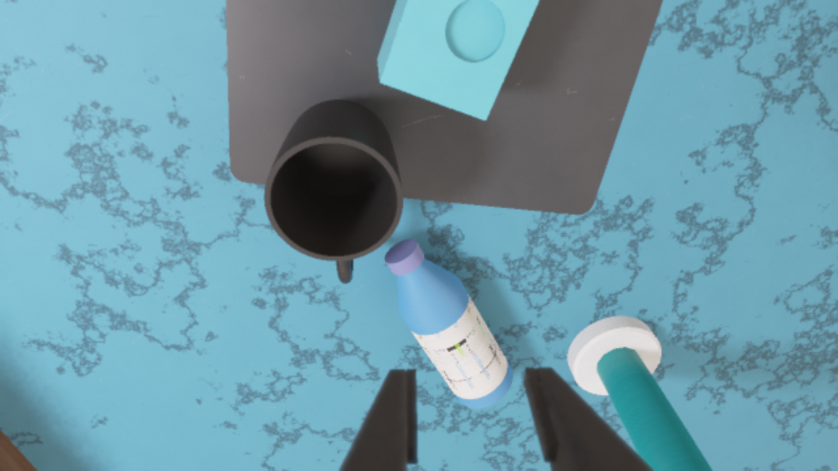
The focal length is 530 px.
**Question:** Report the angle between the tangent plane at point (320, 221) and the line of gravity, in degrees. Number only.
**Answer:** 2

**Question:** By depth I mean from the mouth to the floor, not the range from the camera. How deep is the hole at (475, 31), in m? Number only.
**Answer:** 0.006

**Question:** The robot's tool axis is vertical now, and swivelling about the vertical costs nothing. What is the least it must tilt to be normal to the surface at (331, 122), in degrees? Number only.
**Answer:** 89

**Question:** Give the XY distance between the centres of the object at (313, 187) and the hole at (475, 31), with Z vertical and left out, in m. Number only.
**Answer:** 0.132

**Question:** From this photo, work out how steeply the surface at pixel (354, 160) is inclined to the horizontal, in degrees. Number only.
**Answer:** 0

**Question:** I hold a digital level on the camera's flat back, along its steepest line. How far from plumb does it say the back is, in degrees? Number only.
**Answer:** 60

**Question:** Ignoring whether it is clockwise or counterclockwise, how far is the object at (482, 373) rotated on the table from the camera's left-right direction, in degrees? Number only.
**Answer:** 63

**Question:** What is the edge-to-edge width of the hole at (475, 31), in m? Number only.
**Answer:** 0.036

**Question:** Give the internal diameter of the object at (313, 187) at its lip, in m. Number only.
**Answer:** 0.079

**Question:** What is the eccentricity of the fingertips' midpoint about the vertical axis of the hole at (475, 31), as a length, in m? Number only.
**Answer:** 0.064

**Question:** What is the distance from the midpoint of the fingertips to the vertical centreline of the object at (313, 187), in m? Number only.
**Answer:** 0.068

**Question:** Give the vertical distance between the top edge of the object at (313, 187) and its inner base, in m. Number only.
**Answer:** 0.090

